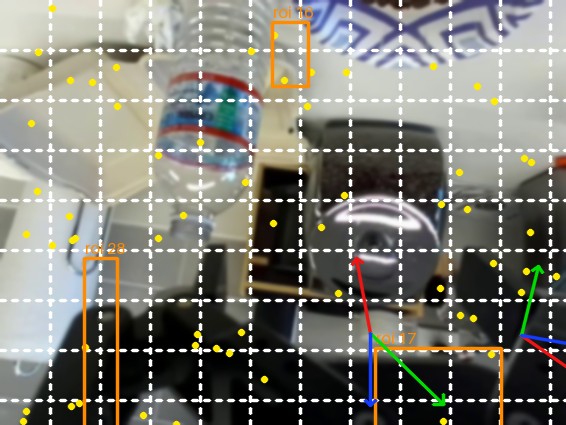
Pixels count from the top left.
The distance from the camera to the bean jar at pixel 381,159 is 17.6in.
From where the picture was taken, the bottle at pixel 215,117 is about 9.9in away.
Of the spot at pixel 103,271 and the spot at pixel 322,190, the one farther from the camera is the spot at pixel 103,271.
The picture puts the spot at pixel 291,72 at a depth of 14.7in.
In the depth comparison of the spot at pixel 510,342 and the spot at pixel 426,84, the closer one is the spot at pixel 510,342.
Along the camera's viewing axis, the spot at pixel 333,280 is 18.0in out.
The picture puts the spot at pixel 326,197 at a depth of 17.9in.
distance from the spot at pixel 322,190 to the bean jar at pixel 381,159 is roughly 2.6in
